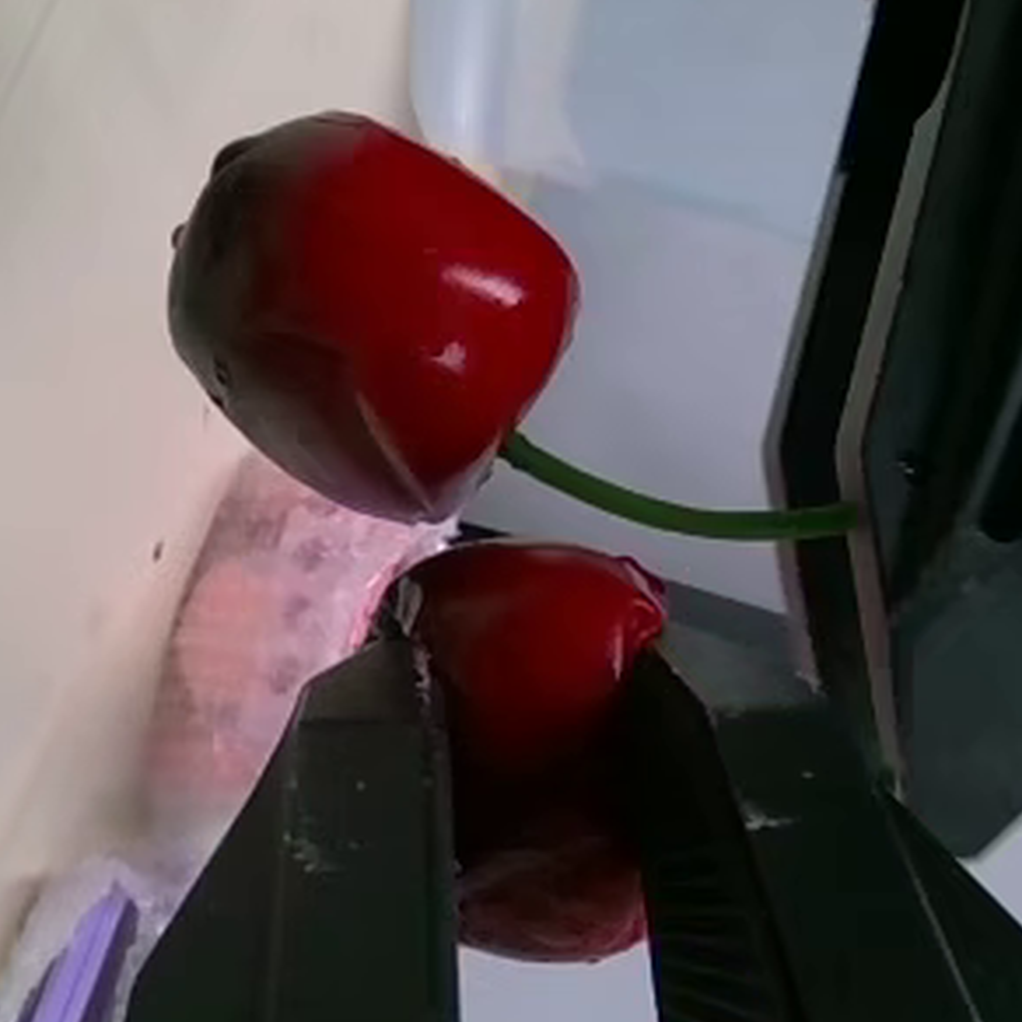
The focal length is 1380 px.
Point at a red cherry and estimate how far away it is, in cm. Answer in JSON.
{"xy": [365, 309], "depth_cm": 9.4}
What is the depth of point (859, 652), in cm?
9.9
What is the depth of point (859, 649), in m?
0.10
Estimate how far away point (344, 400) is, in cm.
9.6
